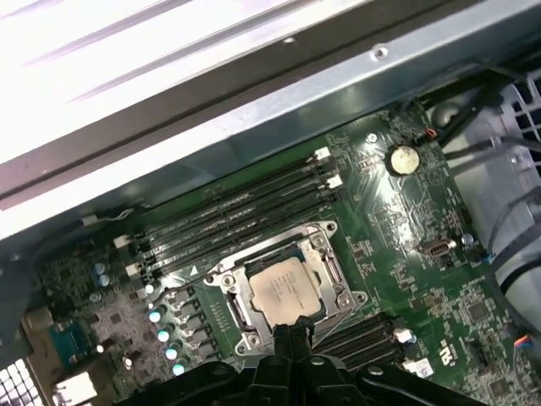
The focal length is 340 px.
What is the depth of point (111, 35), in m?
0.257
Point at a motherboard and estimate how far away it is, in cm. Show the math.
Position in the image: (347, 232)
Opposite edges: (110, 388), (482, 247)
Size in pixels = sqrt((482 - 110)^2 + (388 - 247)^2) = 398 px
True size: about 29.1 cm
Distance = focal length * true size / size in pixels = 340 * 29.1 / 398 = 24.9 cm
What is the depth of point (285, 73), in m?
0.090
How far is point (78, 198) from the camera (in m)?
0.091
